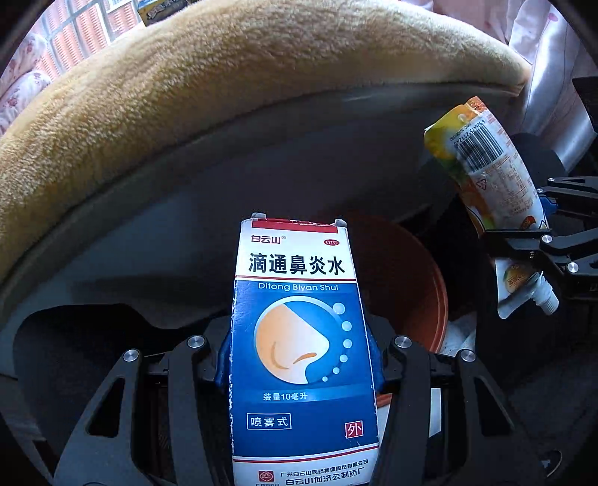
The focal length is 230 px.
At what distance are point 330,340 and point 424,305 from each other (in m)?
0.254

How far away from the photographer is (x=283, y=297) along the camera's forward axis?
8.3 centimetres

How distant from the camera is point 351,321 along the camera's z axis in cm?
8.2

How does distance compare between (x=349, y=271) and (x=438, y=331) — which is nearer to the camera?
(x=349, y=271)

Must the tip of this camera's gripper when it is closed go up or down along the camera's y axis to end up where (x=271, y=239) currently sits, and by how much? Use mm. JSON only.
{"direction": "up", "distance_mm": 36}

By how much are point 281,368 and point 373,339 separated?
0.037 meters

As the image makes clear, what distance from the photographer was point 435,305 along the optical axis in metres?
0.248

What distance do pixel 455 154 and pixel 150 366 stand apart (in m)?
0.166

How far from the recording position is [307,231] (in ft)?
0.340

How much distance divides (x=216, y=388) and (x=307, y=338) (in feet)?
0.119

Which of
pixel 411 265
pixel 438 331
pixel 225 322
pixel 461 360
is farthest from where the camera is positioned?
pixel 411 265

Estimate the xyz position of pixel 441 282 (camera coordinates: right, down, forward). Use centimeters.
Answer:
(17.8, 4.9, 24.9)

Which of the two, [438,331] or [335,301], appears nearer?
[335,301]

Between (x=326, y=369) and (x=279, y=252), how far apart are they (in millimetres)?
50

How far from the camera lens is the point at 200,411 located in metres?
0.046

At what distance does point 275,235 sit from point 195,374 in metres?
0.064

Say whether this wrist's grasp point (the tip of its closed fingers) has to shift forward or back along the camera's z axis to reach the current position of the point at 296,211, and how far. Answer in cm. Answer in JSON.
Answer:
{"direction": "forward", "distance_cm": 10.9}

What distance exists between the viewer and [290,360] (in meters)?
0.070

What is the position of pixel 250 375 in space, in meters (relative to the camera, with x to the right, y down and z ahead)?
(-0.016, 0.043, 0.065)

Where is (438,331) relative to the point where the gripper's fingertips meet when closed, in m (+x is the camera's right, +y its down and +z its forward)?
(0.167, 0.072, 0.097)

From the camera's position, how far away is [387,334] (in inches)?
3.28

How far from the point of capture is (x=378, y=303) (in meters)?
0.345

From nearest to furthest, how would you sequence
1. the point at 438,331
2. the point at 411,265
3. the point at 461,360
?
the point at 461,360 → the point at 438,331 → the point at 411,265

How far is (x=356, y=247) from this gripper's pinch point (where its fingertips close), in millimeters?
212

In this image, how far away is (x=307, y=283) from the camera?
0.088m

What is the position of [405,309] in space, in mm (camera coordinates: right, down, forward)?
(154, 98, 304)
